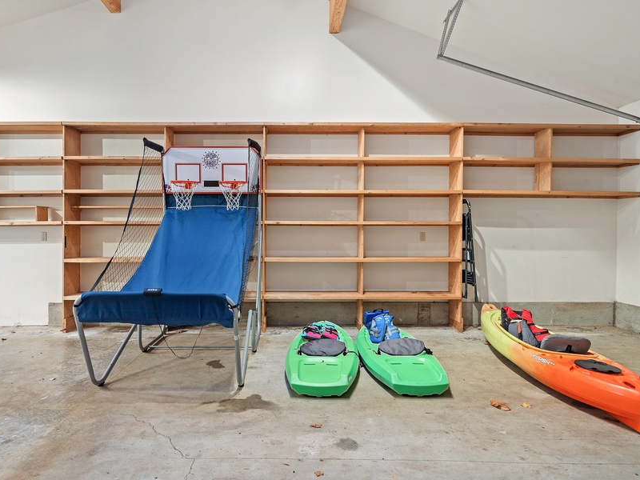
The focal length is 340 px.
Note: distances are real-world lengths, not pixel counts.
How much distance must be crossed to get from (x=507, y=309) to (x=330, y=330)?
5.59 ft

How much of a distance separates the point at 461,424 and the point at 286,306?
2.45 metres

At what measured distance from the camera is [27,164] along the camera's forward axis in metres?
4.18

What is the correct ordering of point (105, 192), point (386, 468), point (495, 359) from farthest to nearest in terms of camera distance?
point (105, 192)
point (495, 359)
point (386, 468)

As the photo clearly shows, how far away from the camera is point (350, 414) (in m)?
2.20

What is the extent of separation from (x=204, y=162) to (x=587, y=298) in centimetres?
488

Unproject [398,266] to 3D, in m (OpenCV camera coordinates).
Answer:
(0.98, 0.34, 4.21)

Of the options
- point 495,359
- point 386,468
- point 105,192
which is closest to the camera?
point 386,468

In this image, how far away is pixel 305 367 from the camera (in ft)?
8.29

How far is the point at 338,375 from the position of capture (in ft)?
7.93

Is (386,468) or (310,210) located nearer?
(386,468)

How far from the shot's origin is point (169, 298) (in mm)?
2238

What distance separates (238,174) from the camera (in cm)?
369

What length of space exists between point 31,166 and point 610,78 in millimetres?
6860

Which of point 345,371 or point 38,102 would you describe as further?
point 38,102

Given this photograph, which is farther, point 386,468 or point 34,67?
point 34,67

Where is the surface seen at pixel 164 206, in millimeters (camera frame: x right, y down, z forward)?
(-1656, -354, 3630)

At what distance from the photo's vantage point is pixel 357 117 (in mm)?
4132

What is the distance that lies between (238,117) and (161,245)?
1.85 m

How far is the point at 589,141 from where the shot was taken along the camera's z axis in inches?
164

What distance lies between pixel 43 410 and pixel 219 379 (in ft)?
3.68

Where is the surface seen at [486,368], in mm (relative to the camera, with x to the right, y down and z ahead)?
(1449, 1114, 2904)

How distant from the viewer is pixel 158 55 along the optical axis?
415 cm
